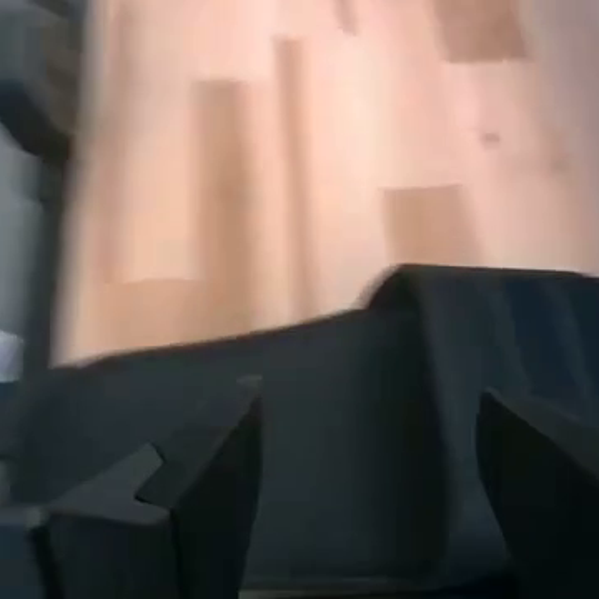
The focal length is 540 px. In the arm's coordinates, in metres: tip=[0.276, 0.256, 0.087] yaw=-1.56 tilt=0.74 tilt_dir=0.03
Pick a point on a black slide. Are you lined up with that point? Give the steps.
Black slide: pixel (451, 400)
Spot straight below the gripper: (352, 442)
Error right in the picture ≈ 0.026 m
Error up in the picture ≈ 0.007 m
Picture right, in the arm's axes = (cos(yaw), sin(yaw)) = (cos(-1.56), sin(-1.56)) = (0.011, -1.000)
Picture up, in the arm's axes = (-sin(yaw), cos(yaw)) = (1.000, 0.011)
Move = error right × picture right + error up × picture up = 0.026 × (0.011, -1.000) + 0.007 × (1.000, 0.011) = (0.007, -0.026) m
New position = tip + move = (0.276, 0.256) + (0.007, -0.026) = (0.283, 0.230) m
Length of the move = √(0.007² + (-0.026)²) = 0.027 m
Lined up (within 0.02 m)? 0.027 ≥ 0.02, so no
